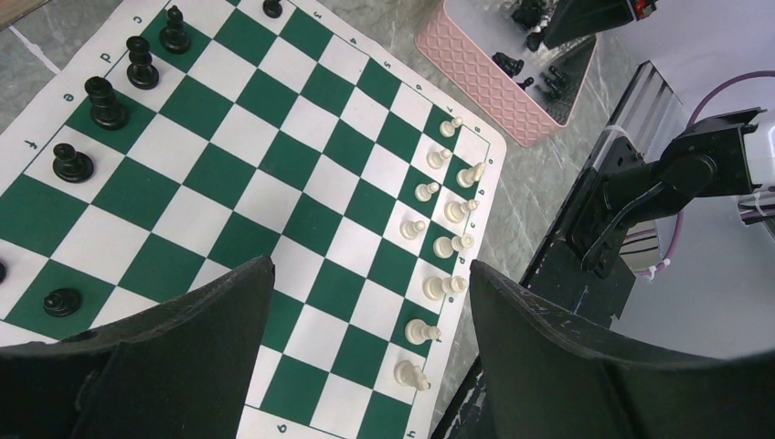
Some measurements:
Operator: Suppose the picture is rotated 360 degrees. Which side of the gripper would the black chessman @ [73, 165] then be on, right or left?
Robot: left
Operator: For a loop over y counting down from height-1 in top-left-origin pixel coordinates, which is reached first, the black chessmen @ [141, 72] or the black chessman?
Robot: the black chessman
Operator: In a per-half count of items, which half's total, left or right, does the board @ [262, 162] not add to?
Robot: right
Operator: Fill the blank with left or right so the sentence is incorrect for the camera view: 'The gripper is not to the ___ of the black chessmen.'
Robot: right
